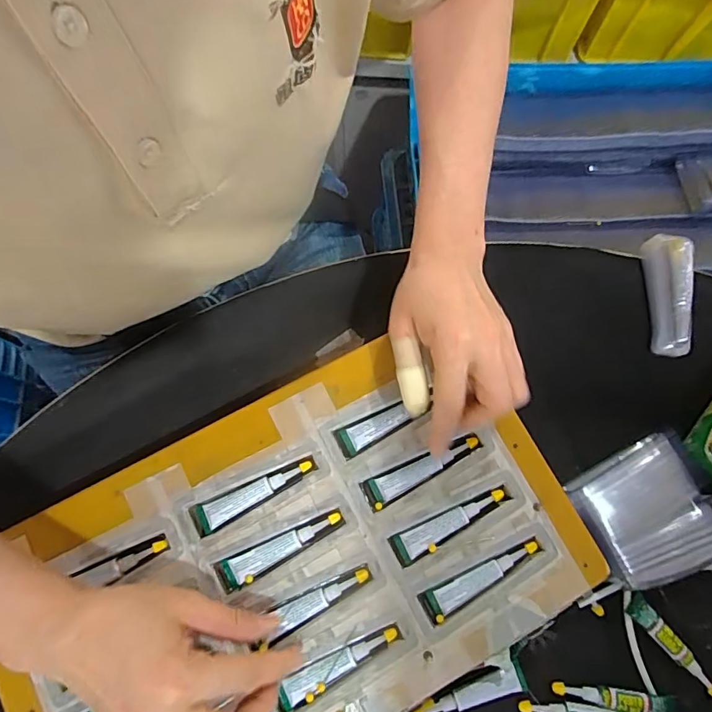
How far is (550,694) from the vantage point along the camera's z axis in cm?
33.3

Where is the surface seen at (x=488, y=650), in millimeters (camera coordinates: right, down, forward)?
(89, 198, 308)

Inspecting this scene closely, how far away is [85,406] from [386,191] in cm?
55.0

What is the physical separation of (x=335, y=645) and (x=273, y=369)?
0.677ft

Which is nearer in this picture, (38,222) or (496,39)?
(38,222)

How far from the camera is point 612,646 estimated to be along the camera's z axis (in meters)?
0.341

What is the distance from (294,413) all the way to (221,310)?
0.418 ft

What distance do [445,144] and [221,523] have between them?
0.300 m

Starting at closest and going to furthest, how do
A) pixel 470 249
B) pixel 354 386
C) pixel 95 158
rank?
1. pixel 95 158
2. pixel 470 249
3. pixel 354 386

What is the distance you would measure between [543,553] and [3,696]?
364 mm

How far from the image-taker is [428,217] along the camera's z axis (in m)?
0.321

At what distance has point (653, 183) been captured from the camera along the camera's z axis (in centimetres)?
69.1

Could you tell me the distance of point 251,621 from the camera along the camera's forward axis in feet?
0.937

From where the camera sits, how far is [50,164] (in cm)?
19.8

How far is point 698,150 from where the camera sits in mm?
670

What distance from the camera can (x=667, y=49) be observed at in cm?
68.0

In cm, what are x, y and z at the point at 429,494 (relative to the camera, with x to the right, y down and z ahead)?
(5.3, 9.9, 33.2)

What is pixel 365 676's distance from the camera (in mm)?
305

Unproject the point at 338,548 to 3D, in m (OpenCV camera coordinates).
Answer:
(-0.012, 0.133, 0.324)

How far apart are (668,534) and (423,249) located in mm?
284

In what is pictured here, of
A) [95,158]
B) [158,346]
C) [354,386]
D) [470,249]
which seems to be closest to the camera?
[95,158]

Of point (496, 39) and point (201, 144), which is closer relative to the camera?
point (201, 144)
